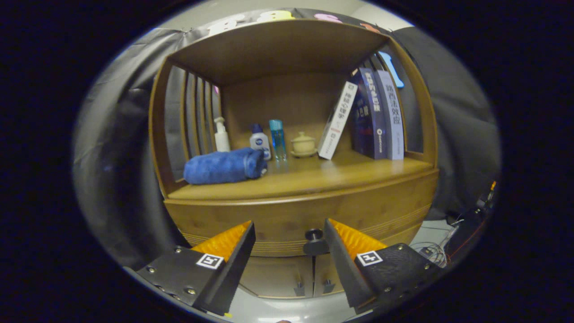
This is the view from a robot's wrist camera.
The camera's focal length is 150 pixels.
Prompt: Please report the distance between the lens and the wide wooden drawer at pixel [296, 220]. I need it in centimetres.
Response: 19.8 cm

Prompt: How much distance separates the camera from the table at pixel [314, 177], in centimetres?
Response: 24.1 cm

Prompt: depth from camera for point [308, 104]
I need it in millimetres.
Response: 491 mm

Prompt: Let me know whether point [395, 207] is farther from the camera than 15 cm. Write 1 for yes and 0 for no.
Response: 1

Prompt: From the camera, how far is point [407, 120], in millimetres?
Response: 571 mm

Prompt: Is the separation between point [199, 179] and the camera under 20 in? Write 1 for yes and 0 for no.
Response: 1

